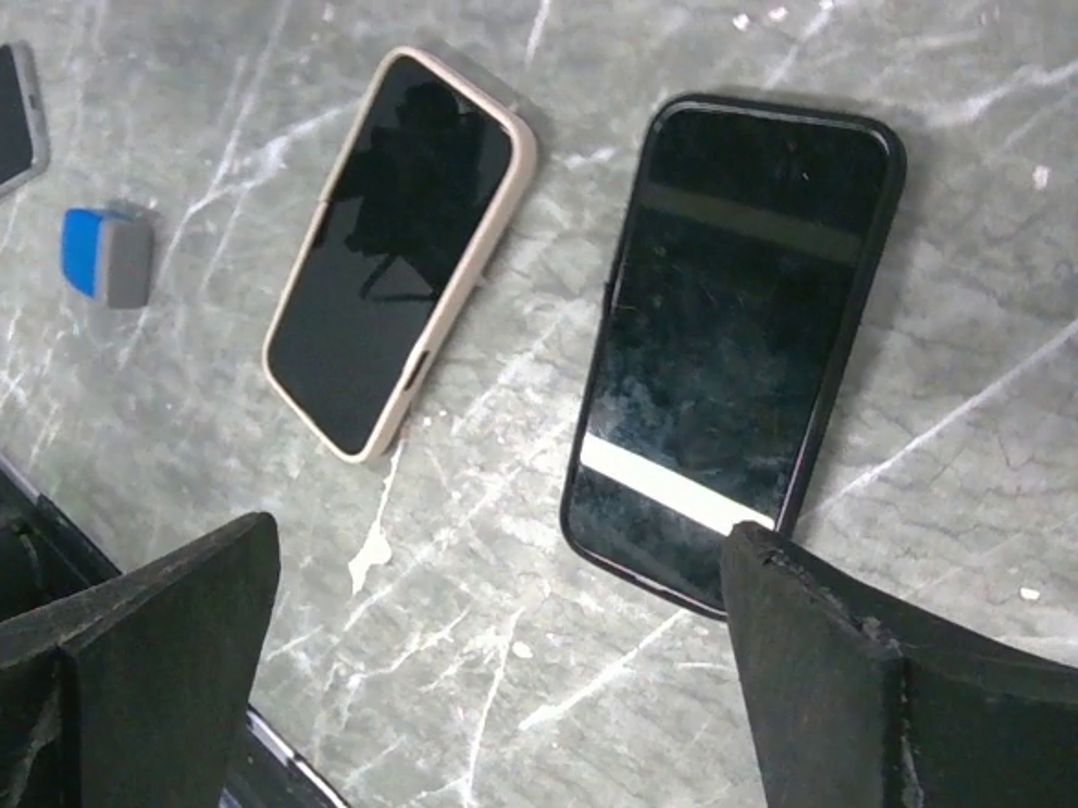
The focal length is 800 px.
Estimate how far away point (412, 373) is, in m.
0.306
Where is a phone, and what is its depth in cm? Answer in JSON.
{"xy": [434, 169], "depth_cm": 28.5}
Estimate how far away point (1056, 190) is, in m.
0.197
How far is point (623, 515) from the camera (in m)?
0.264
